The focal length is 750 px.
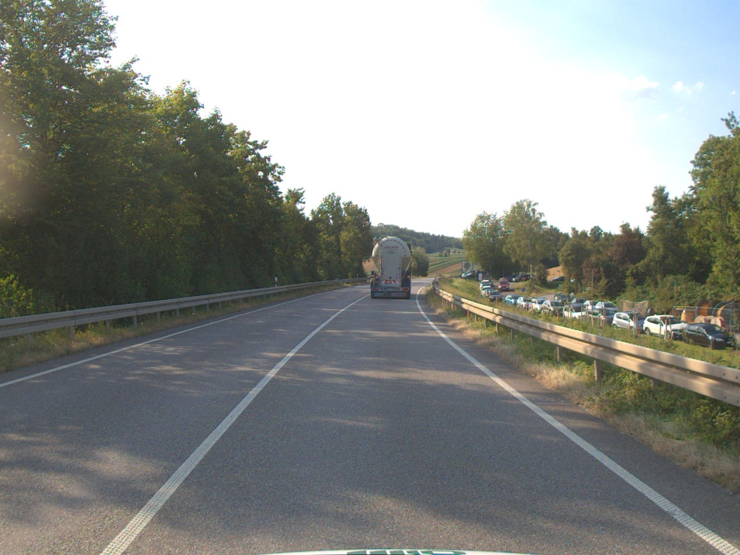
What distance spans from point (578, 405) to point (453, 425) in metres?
2.14

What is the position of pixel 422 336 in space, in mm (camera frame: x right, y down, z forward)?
(1400, 1485, 19768)

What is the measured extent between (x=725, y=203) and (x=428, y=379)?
72.1 metres

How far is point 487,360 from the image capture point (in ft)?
46.3

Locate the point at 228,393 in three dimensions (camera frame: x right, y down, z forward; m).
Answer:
(-1.88, 1.46, 9.87)

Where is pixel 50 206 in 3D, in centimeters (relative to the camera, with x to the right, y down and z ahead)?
(-1001, -214, 2332)

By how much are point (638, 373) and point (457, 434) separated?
293 cm

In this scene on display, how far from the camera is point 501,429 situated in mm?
7730

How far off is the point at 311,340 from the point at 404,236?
29.2m

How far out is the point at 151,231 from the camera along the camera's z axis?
32302mm

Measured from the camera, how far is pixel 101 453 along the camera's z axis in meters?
6.42

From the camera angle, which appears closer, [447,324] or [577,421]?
[577,421]

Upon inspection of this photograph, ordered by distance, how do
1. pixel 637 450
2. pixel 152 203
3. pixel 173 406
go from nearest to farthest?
1. pixel 637 450
2. pixel 173 406
3. pixel 152 203

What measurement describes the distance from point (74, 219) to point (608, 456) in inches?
845

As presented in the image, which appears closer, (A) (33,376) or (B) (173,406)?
(B) (173,406)

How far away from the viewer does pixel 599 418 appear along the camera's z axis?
27.4 ft

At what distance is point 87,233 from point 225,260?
18184mm

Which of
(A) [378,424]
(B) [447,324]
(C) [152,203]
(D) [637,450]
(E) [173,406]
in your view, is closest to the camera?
(D) [637,450]

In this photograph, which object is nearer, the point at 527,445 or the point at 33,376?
the point at 527,445

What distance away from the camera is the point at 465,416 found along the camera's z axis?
842 centimetres

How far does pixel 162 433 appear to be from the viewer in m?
7.40

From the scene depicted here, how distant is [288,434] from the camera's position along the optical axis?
7370 millimetres

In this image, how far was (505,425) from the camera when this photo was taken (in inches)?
311
